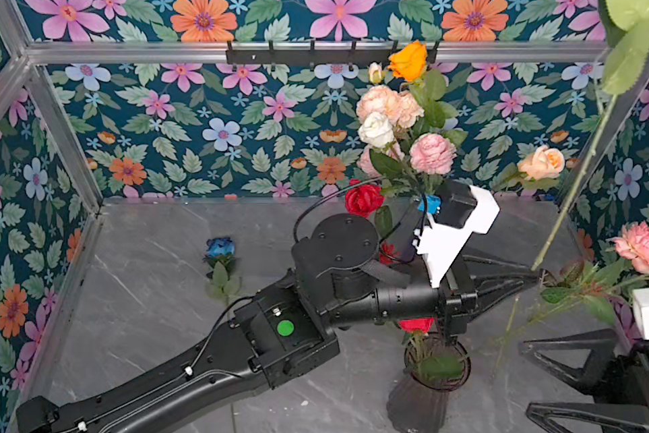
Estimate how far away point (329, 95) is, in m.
1.042
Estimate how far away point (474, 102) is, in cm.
105.7
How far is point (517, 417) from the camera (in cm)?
88.5
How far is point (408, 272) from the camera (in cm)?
46.7
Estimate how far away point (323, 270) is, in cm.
39.3
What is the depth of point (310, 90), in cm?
103.1
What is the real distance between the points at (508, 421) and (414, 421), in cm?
18.4
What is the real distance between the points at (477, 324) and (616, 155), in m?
0.838
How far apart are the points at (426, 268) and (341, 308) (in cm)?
9.1
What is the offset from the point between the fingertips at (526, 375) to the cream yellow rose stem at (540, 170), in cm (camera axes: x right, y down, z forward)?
13.5, -21.6, 25.9
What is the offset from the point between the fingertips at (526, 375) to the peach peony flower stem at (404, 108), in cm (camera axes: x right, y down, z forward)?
-2.2, -34.9, 42.2
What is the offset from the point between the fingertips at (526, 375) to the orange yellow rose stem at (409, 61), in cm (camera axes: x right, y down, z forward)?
-1.8, -42.0, 39.7
